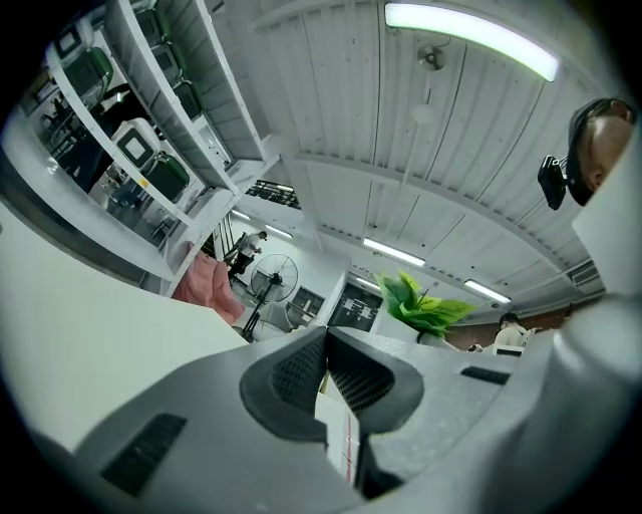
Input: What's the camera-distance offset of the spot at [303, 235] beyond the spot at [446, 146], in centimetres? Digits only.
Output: 370.3
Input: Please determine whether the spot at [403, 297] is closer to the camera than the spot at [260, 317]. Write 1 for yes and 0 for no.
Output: 1
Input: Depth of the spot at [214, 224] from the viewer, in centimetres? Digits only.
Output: 100.7
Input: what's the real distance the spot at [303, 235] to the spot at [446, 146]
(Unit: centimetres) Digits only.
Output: 421.0
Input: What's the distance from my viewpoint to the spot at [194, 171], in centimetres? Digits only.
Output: 109.1
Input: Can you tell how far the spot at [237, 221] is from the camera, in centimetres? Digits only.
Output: 524.1
